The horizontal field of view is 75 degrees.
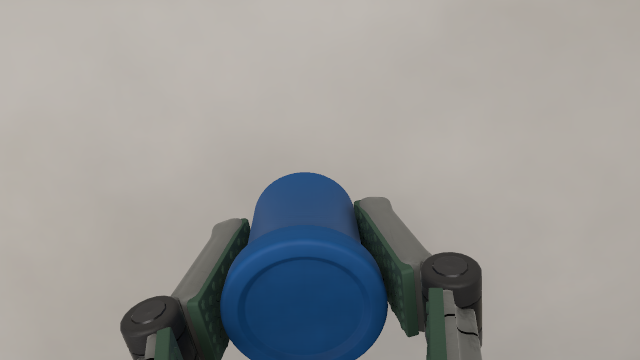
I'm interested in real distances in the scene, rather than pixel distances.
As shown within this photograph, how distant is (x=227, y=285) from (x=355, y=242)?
0.038 m

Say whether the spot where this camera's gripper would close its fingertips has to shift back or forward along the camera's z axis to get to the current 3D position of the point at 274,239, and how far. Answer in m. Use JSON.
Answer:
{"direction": "back", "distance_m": 0.043}

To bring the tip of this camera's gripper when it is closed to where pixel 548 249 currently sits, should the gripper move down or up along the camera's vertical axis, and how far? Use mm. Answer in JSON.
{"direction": "down", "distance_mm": 28}

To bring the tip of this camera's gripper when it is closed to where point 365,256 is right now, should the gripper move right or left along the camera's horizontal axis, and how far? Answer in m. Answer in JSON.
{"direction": "right", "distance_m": 0.018}

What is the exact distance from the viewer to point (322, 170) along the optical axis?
289mm

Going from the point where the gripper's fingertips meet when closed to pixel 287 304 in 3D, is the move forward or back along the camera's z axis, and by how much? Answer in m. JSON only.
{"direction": "back", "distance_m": 0.037}

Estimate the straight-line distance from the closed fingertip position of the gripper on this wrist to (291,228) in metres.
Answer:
0.042

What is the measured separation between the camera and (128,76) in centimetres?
26.0

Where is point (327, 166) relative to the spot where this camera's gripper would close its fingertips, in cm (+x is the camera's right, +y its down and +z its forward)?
(1.1, -3.5, 13.2)

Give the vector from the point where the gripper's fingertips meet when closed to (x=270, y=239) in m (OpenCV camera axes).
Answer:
(-0.008, -0.010, -0.043)

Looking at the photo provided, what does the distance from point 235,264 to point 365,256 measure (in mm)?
36

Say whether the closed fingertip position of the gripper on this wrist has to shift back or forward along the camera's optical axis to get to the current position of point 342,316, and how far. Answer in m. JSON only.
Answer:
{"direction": "back", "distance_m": 0.034}

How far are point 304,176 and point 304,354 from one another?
6.4 centimetres

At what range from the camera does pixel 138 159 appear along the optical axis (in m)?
0.281

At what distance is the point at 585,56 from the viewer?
0.870 feet

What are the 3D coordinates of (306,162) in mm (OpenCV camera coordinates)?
(-9, -12, 286)

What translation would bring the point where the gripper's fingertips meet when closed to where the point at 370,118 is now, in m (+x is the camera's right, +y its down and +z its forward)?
(0.039, -0.067, 0.120)

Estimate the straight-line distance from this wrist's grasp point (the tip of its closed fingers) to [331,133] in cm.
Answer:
13.6

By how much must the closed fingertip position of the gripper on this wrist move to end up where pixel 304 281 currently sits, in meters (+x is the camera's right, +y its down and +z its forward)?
(0.001, 0.003, -0.039)

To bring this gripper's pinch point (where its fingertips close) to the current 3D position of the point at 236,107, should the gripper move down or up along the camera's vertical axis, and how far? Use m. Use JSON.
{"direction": "up", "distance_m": 0.073}
